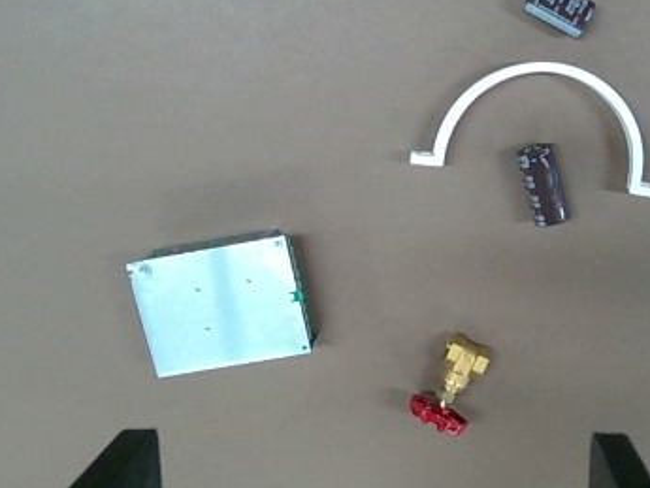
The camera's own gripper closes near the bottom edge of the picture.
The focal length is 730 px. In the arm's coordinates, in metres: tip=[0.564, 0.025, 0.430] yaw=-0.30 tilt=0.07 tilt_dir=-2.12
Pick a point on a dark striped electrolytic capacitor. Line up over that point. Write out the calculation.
Dark striped electrolytic capacitor: pixel (541, 178)
Where the gripper would land: (417, 190)
Gap right in the picture: about 0.097 m
Gap up in the picture: about 0.012 m
Picture right, in the arm's axes = (cos(yaw), sin(yaw)) = (cos(-0.30), sin(-0.30)) = (0.955, -0.296)
Picture up, in the arm's axes = (-sin(yaw), cos(yaw)) = (0.296, 0.955)
Move = gap right * picture right + gap up * picture up = 0.097 * (0.955, -0.296) + 0.012 * (0.296, 0.955) = (0.096, -0.017) m
Goal = tip + move = (0.564, 0.025) + (0.096, -0.017) = (0.660, 0.008) m
Length of the move = sqrt(0.096^2 + (-0.017)^2) = 0.097 m
Already lined up (within 0.02 m)? 0.097 >= 0.02, so no
